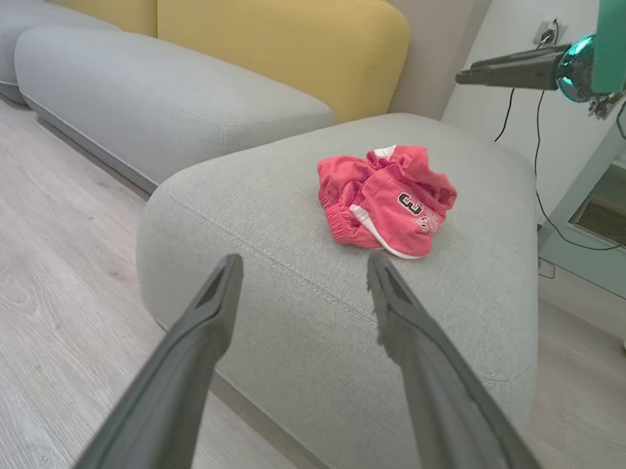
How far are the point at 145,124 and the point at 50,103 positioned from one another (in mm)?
593

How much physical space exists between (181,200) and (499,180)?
0.683 metres

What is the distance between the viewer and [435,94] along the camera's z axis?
1195mm

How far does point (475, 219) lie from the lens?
51.6cm

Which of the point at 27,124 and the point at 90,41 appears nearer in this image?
the point at 90,41

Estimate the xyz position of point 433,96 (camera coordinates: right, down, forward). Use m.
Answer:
(0.458, -0.530, 1.199)

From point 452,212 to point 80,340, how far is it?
696mm

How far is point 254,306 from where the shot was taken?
380 mm

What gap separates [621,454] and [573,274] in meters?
0.799

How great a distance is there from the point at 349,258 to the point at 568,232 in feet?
4.269

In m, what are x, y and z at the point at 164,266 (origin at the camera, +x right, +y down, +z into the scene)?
(-0.210, 0.045, 0.455)

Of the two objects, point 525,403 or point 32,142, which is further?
point 32,142

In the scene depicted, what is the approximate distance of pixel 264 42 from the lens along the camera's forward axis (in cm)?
120.7

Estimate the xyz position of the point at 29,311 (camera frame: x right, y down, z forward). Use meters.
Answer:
(-0.550, 0.149, 0.604)

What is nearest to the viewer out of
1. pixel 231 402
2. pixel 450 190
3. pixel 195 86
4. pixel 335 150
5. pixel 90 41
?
pixel 450 190

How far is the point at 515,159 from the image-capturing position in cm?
95.9

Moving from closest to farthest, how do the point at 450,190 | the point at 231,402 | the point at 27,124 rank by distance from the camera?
the point at 450,190 < the point at 231,402 < the point at 27,124

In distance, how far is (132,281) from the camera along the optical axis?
0.720 metres

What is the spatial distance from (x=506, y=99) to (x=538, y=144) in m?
0.216

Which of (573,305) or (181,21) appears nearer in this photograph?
(573,305)

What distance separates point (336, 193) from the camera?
40.5 cm

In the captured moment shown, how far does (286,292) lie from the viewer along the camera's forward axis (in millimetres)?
360

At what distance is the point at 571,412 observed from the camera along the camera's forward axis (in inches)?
27.24
